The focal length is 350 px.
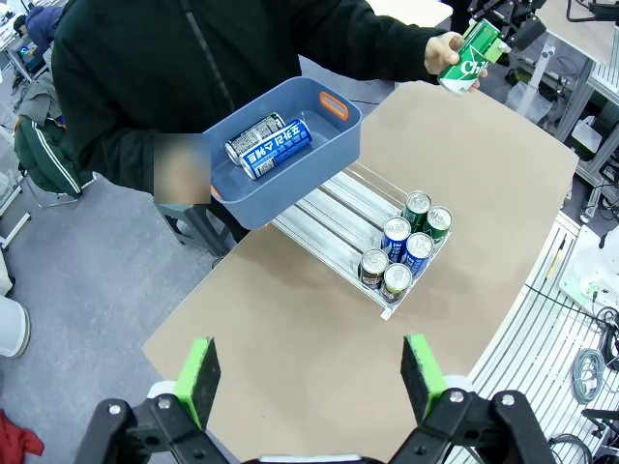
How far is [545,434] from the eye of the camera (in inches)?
25.55

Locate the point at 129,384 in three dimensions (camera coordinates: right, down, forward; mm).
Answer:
(-955, 786, 1531)

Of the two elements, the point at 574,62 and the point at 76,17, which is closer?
the point at 76,17

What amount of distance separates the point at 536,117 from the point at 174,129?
2303mm

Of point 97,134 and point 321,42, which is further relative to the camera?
point 321,42

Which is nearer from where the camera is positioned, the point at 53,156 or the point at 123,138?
the point at 123,138

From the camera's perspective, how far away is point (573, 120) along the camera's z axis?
1.504 meters

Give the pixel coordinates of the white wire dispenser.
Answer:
[334, 214]

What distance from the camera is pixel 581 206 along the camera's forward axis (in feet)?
5.464

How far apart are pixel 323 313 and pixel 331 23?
0.617 meters

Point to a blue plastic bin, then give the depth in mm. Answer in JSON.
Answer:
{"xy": [290, 189], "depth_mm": 567}

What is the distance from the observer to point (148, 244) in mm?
1882

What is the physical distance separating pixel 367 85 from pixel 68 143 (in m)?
2.037

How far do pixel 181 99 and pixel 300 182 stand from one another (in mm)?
294

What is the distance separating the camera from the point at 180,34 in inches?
20.85

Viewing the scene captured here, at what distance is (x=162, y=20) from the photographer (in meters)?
0.500

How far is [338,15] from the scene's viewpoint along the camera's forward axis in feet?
2.024

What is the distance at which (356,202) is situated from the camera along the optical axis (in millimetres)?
832

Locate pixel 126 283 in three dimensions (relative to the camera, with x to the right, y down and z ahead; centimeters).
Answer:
(-105.9, 28.3, 178.5)
